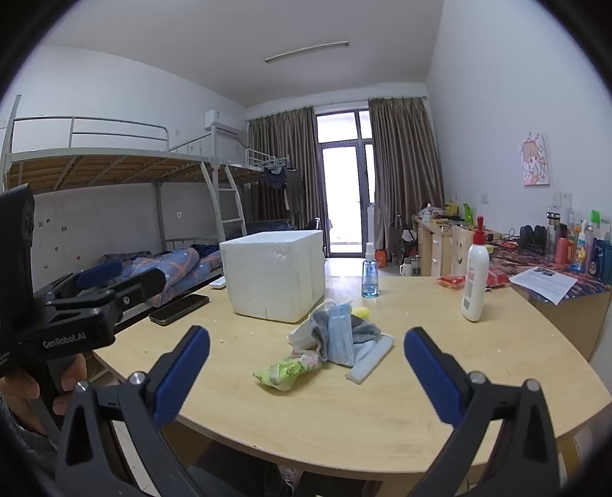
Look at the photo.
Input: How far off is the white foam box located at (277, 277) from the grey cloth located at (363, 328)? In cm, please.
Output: Approximately 18.2 cm
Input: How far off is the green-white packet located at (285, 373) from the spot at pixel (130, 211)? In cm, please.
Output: Approximately 267.8 cm
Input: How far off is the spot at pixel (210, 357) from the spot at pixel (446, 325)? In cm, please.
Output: Approximately 42.7 cm
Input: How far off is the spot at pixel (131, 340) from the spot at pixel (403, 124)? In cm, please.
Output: Approximately 414.0 cm
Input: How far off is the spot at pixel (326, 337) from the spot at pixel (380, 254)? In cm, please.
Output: Approximately 319.6 cm
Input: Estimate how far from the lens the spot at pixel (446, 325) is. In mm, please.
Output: Approximately 376 mm
